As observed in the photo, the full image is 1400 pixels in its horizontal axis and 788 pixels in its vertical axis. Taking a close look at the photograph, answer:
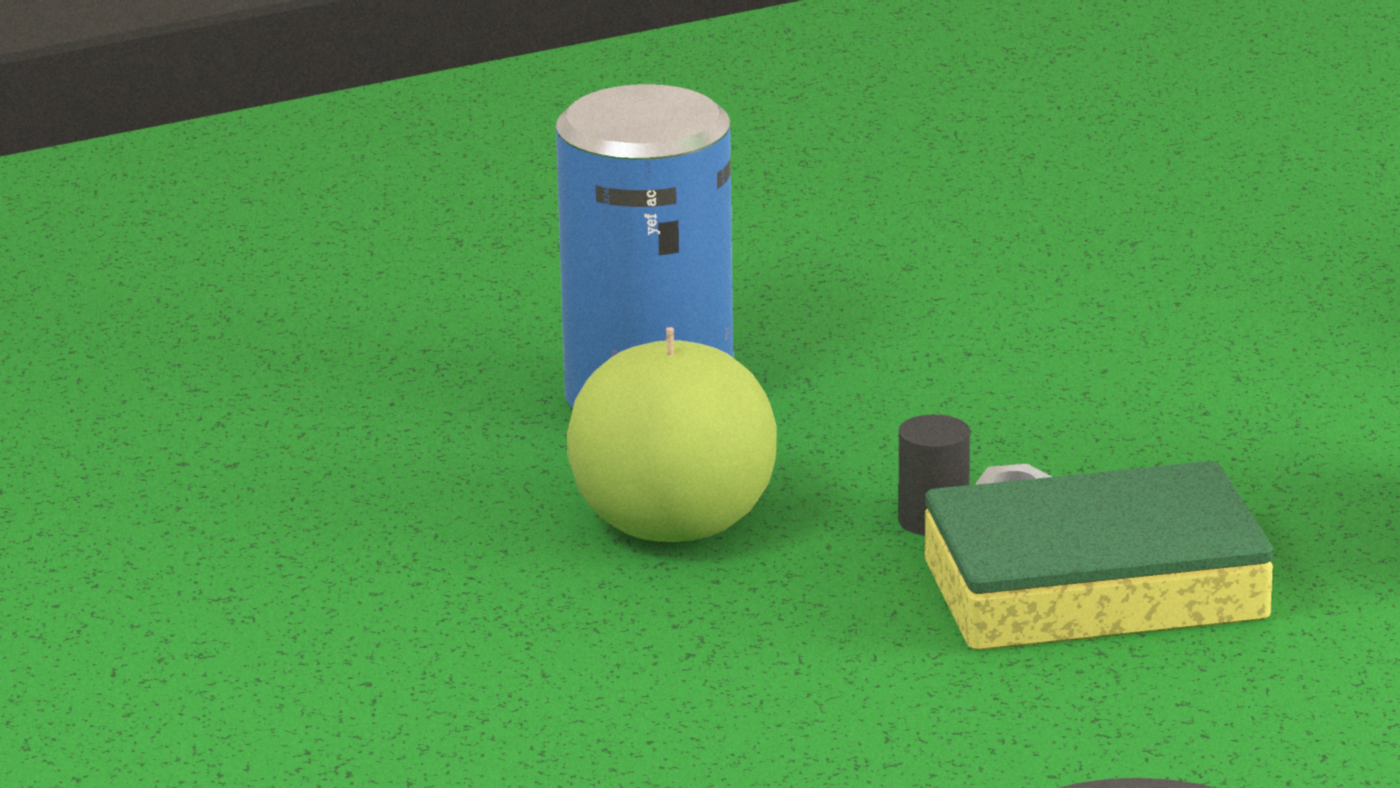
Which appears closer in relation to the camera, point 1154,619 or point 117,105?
point 1154,619

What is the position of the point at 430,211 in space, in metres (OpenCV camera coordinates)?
(-0.116, -0.078, 1.931)

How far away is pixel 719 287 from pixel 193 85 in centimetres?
89.4

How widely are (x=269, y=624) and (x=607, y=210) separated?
0.692 ft

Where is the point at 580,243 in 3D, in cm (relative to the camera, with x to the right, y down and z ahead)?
(-4.5, -5.7, 170.7)

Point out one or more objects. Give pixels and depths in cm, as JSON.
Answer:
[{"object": "sponge", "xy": [1097, 555], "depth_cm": 158.1}, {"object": "cylinder", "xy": [929, 463], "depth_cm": 164.5}]

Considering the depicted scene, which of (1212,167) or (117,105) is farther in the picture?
(117,105)

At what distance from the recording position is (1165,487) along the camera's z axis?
1.627m

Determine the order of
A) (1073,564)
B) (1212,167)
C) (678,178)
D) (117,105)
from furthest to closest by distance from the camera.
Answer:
(117,105) → (1212,167) → (678,178) → (1073,564)

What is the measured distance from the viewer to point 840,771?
1.509 meters

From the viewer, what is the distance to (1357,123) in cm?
200.2

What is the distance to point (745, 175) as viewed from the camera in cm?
196.0

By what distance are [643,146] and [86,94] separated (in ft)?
2.979

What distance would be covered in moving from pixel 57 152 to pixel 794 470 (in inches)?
17.78

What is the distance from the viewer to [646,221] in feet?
5.551

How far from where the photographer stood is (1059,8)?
2132 mm

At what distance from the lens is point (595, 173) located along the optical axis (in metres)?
1.689

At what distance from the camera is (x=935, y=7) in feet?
7.008
